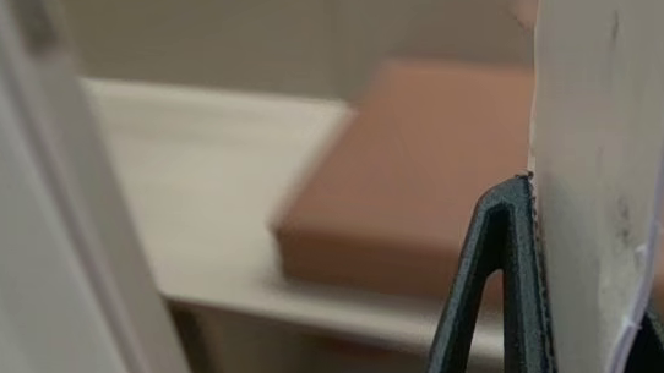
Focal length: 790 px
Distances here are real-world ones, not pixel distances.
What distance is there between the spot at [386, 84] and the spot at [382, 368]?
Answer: Measured in 3D, the distance from the spot at [386, 84] to the spot at [382, 368] is 45.9 centimetres.
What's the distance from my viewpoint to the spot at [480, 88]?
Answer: The camera sees the spot at [480, 88] at a depth of 110.3 centimetres.
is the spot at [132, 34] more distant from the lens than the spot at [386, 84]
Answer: Yes
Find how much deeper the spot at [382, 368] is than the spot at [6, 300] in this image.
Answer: Seen from the camera, the spot at [382, 368] lies further off than the spot at [6, 300] by about 55.8 centimetres.
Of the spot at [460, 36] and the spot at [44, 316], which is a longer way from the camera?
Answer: Measured from the camera, the farther of the spot at [460, 36] and the spot at [44, 316] is the spot at [460, 36].
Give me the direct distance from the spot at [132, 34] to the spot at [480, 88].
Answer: The direct distance between the spot at [132, 34] and the spot at [480, 88] works out to 62.3 centimetres.
